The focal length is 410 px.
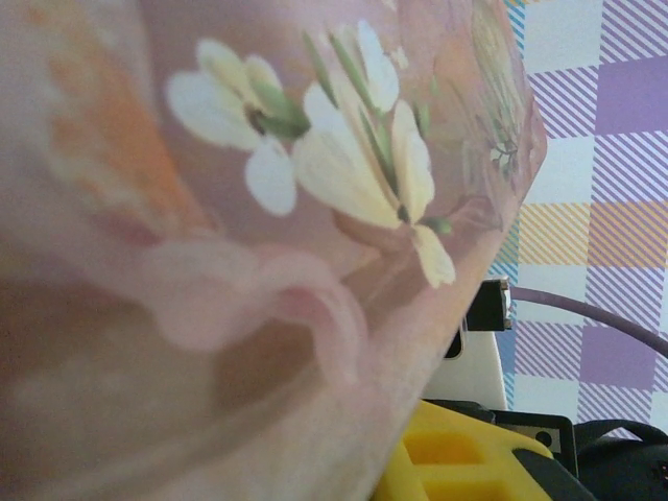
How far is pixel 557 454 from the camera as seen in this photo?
0.16 meters

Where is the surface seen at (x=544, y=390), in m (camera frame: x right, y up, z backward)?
(0.329, -0.212, -0.618)

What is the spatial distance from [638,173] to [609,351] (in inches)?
9.68

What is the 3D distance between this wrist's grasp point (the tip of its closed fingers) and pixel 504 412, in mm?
117

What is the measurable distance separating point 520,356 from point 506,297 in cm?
50.5

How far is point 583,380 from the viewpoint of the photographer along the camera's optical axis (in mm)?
593

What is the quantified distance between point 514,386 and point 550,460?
0.66 m

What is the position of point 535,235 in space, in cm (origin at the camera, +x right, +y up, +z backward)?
(29.7, 2.3, -58.2)

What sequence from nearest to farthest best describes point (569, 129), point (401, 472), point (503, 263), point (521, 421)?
point (401, 472)
point (521, 421)
point (569, 129)
point (503, 263)

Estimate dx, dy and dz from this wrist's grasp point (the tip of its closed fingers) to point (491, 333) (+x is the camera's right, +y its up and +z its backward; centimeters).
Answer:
(7.2, -0.1, -8.9)

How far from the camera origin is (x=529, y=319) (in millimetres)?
606

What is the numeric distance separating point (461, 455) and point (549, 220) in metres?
0.58

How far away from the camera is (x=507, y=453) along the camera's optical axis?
2.41 inches

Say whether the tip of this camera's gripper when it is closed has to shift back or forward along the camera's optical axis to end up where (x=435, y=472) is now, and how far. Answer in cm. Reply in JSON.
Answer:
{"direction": "back", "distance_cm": 3.4}

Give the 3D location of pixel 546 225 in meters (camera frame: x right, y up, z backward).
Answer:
(0.308, 0.036, -0.574)

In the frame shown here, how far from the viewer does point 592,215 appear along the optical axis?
0.55 m

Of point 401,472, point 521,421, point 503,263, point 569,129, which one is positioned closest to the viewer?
point 401,472

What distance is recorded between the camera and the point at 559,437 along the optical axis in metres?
0.17

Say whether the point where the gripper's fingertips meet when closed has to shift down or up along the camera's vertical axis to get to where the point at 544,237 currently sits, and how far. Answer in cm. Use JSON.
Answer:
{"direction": "up", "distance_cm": 5.6}

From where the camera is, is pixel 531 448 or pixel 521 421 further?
pixel 521 421

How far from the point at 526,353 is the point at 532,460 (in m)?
0.63

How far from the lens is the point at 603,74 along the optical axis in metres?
0.52

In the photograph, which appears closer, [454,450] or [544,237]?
[454,450]

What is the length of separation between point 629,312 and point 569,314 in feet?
0.24

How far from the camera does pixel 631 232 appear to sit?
0.54 m

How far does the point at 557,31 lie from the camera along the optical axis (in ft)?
1.73

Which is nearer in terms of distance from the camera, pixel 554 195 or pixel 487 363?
pixel 487 363
